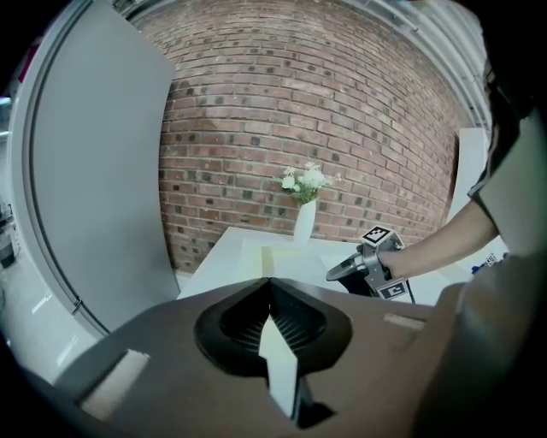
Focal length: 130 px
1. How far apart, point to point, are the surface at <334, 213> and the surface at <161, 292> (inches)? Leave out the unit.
40.5
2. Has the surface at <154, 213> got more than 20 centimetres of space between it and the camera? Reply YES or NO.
YES.
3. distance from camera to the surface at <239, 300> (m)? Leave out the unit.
0.069
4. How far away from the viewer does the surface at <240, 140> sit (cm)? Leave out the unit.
49.6
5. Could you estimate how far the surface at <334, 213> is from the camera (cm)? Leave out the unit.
61.3
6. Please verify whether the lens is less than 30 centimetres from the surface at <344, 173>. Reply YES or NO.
NO.
